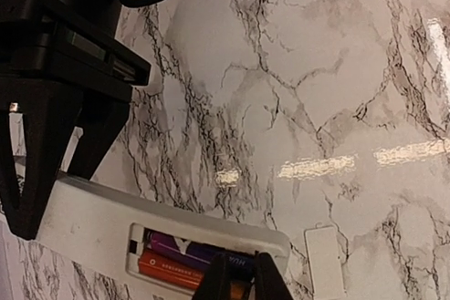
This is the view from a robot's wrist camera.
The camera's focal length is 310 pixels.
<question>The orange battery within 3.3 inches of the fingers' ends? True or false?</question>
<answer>true</answer>
